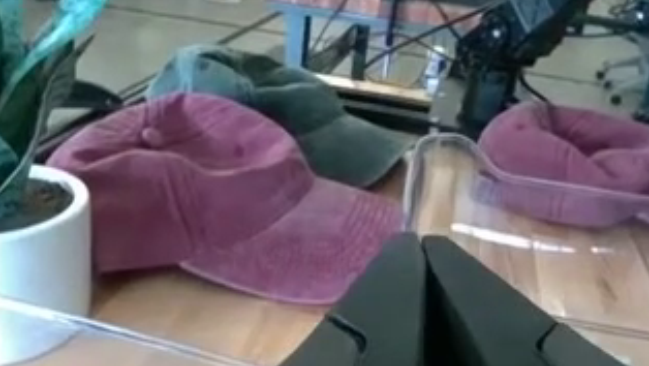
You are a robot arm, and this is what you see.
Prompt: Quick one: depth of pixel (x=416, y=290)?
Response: 0.083 metres.

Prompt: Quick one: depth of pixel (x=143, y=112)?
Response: 0.544 metres.

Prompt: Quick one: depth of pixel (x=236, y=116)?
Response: 0.565 metres.

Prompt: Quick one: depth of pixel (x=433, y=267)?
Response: 0.091 metres.

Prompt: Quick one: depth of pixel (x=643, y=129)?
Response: 0.645 metres.

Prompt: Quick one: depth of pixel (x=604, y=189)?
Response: 0.572 metres.

